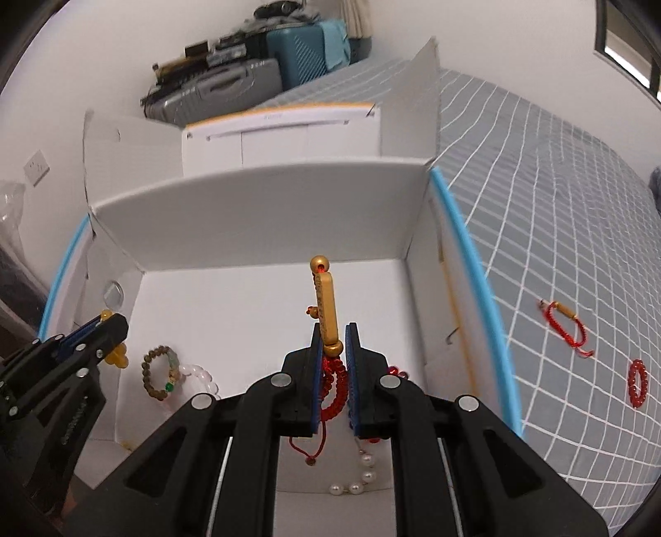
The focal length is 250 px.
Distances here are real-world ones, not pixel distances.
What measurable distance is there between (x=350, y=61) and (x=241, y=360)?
1229 millimetres

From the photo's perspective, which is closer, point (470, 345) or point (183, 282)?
point (470, 345)

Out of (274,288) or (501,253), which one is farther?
(501,253)

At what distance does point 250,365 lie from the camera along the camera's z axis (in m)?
0.204

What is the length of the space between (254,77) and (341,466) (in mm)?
924

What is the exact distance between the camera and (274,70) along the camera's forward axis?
643mm

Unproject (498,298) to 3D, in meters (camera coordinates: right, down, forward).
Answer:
(0.173, 0.032, 0.235)

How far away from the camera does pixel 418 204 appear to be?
0.199 m

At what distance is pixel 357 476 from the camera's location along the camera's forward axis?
0.494 feet

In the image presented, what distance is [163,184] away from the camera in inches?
6.51

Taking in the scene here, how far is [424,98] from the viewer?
0.170m

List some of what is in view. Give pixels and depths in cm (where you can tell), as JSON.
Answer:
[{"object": "red bead bracelet", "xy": [637, 383]}, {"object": "pink bead bracelet", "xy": [203, 378]}, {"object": "gold bar", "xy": [326, 314], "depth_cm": 9.9}, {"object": "pearl bracelet", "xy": [355, 488]}, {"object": "brown bead bracelet", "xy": [159, 374]}, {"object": "grey checked bed", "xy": [558, 248]}]

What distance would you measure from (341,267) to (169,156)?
0.334 meters

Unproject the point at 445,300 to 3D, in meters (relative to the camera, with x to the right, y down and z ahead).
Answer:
(0.072, 0.021, 0.159)

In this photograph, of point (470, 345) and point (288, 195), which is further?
point (288, 195)

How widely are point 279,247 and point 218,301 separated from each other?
8.7 centimetres

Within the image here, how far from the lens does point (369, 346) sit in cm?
21.3

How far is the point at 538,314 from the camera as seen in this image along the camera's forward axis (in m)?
0.220
